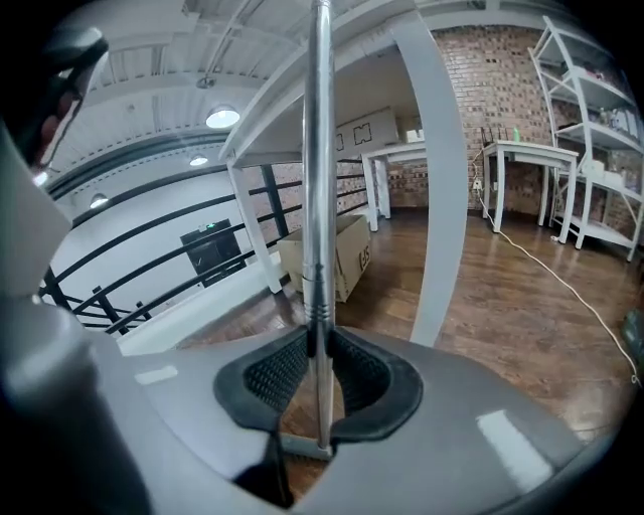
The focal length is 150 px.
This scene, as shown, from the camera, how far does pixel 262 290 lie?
86.1 cm

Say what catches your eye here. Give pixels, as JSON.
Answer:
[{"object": "broom", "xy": [320, 150]}]

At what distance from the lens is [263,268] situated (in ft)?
2.428

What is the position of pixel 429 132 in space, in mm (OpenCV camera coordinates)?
(129, -148, 133)

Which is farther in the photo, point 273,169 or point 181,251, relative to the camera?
point 273,169

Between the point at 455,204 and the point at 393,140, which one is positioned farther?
the point at 393,140

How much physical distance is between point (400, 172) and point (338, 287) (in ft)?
5.714

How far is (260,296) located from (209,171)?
28.92 inches

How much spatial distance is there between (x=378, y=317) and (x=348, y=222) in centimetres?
55.5

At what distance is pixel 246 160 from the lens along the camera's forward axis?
22.17 inches

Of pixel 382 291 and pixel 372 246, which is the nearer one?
pixel 382 291

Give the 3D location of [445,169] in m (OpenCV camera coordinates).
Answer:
(0.148, -0.102, 0.141)

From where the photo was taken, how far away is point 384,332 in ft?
1.542

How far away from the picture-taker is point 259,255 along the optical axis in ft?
2.343

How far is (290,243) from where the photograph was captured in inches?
24.68

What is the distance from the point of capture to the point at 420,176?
4.875ft

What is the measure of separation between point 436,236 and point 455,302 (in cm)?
52.5

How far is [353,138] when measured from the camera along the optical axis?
0.508 meters
